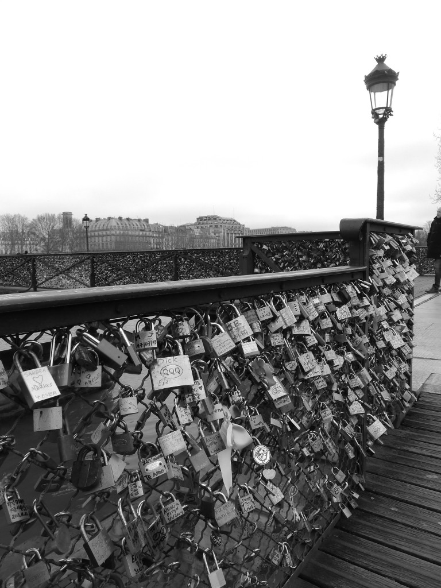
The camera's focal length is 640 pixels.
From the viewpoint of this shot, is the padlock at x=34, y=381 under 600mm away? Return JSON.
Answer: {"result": false}
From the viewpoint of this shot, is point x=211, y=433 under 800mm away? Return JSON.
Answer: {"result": false}
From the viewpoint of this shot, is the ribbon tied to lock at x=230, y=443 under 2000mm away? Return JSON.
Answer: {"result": true}
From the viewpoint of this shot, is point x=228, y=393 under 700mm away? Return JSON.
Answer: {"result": false}
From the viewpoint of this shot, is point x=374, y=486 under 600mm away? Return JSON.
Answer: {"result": false}
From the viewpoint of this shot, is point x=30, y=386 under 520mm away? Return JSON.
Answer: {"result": false}
